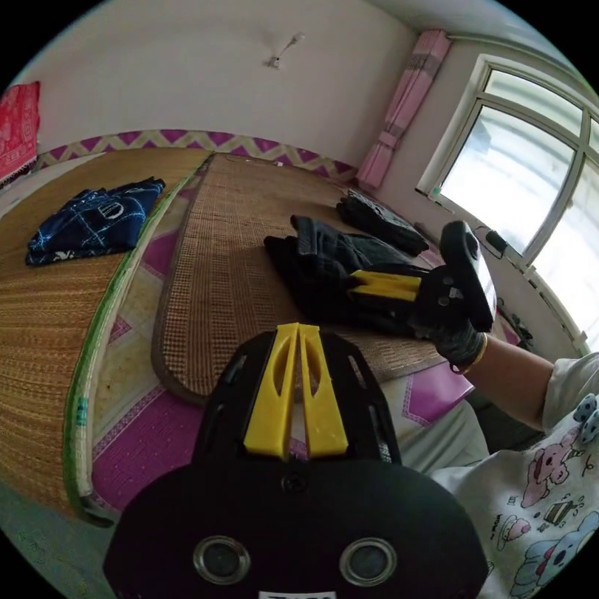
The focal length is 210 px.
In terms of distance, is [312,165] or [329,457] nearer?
[329,457]

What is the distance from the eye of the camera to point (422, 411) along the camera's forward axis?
32.2 centimetres

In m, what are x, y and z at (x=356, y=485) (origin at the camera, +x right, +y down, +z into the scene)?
(0.015, 0.049, 0.040)

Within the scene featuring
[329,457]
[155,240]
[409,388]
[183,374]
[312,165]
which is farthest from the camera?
[312,165]

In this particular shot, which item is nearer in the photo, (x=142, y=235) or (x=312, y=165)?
(x=142, y=235)

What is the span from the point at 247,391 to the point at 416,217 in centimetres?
221.2

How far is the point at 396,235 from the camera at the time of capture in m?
0.91

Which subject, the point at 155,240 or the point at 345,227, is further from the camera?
the point at 345,227

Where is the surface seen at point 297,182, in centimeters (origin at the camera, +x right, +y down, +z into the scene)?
(-1.8, -85.2, 139.3)

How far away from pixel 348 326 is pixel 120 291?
1.464 ft

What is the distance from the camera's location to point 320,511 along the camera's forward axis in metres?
0.03

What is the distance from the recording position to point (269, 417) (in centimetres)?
6.6

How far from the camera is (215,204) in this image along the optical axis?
0.67m

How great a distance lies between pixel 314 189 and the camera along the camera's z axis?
1362 millimetres

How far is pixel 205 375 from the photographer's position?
250 mm

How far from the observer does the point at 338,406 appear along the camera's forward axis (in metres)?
0.07

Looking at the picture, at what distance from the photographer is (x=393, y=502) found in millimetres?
34

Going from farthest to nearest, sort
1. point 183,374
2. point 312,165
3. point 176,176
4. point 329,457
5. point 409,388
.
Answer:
1. point 312,165
2. point 176,176
3. point 409,388
4. point 183,374
5. point 329,457

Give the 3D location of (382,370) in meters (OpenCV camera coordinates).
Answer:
(0.158, 0.131, 0.361)

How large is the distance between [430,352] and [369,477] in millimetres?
515

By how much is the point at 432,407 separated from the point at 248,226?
0.67 m

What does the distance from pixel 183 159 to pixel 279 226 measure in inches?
45.93

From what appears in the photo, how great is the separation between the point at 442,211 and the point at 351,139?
4.370 ft
